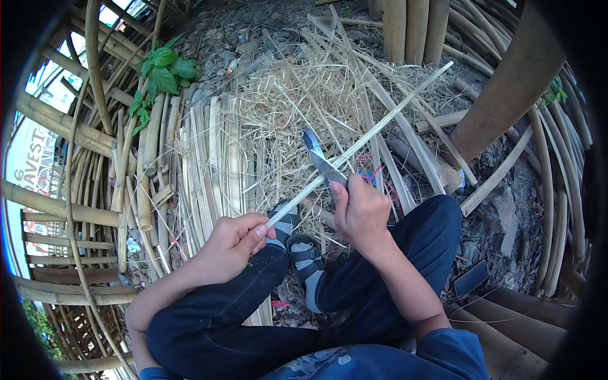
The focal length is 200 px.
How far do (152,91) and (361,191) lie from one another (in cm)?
127.8

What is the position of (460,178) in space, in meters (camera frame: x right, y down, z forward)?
(0.458, -0.046, 0.422)

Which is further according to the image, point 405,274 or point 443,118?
point 443,118

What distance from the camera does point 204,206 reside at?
66.3 centimetres

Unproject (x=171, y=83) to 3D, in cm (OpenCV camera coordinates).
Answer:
(-68.8, -59.2, 73.8)

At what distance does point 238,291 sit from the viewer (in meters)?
0.326

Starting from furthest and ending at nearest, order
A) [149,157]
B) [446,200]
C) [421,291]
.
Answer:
[149,157], [446,200], [421,291]

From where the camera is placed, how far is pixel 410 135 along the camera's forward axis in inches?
18.26

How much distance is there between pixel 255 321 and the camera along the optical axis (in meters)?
0.582

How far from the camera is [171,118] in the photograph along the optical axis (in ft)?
2.758

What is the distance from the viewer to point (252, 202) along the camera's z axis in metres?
0.663

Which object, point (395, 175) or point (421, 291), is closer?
point (421, 291)

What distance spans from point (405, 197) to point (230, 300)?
1.652 ft

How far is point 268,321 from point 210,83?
3.982ft

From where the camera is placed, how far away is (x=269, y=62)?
0.700 metres

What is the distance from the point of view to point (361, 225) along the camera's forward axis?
0.844ft

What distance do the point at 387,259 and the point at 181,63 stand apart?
1.212m

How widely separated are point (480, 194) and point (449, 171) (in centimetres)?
13.7

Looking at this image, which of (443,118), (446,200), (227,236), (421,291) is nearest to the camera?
(227,236)

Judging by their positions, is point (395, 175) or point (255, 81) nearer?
point (395, 175)

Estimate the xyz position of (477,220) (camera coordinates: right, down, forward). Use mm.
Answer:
(589, 87, 446)

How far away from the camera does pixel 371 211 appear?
0.825 feet

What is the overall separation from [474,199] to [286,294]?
0.672 m
